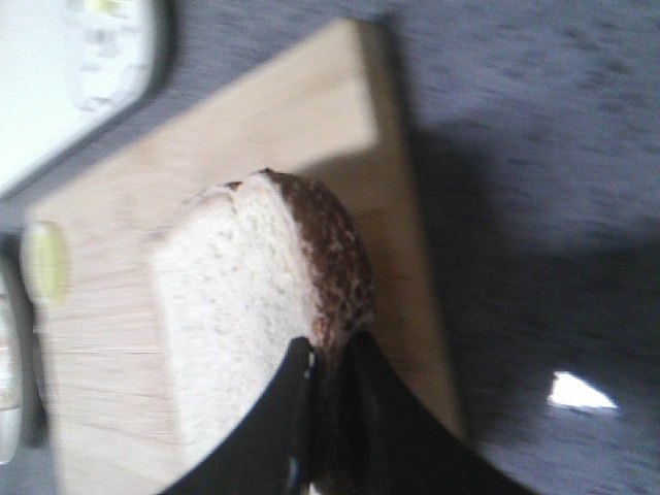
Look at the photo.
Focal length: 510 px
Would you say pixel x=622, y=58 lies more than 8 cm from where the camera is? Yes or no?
yes
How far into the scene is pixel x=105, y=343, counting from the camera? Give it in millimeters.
The depth is 303 mm.
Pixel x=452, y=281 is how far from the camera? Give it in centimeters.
Pixel x=452, y=281 sits about 16.5 cm away.
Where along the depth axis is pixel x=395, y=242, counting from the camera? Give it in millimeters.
It's about 163 mm away.
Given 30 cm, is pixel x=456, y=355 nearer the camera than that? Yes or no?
yes
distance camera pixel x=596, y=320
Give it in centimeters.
Somewhere near 13.6 cm.
